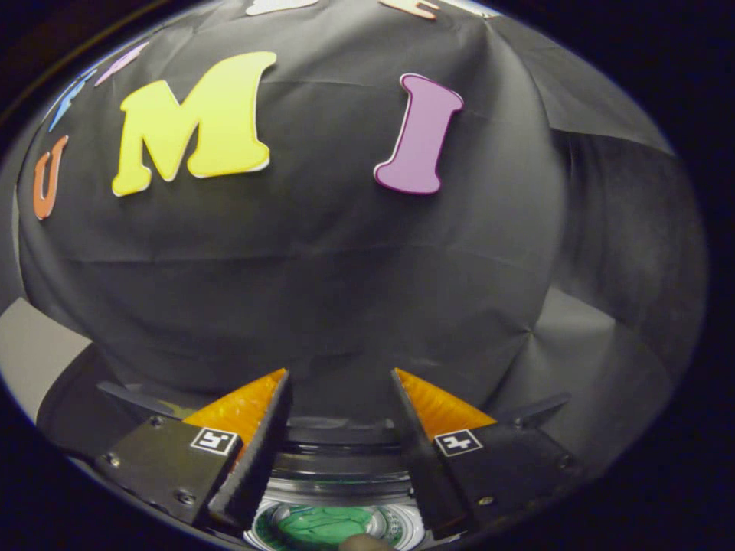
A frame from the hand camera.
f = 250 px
Report the depth value at the booth wall at (325, 275). [mm] Answer in a sentence.
Answer: The depth is 445 mm.
What is the depth value of the point at (369, 382)? [mm] Tell me briefly.
Answer: Estimated at 570 mm.
Next: the point at (326, 253) or the point at (459, 353), which is closer to the camera? Tell me briefly.
Answer: the point at (326, 253)
distance from camera to the point at (297, 284)? [mm] Tell me briefly.
Answer: Estimated at 443 mm.
